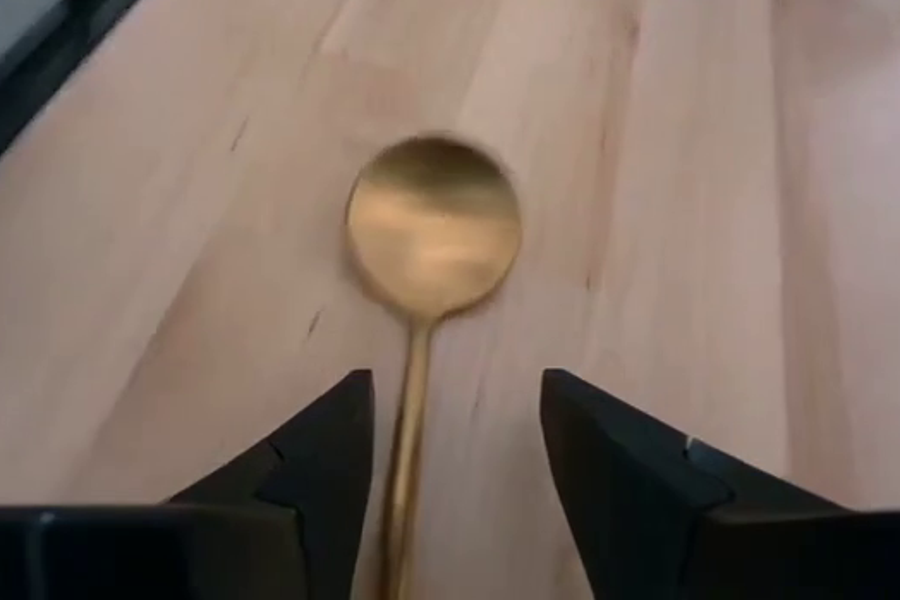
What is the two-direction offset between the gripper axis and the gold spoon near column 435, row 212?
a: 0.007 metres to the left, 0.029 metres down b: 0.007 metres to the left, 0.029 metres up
b
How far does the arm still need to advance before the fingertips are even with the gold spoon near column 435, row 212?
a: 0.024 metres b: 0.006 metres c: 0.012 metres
a
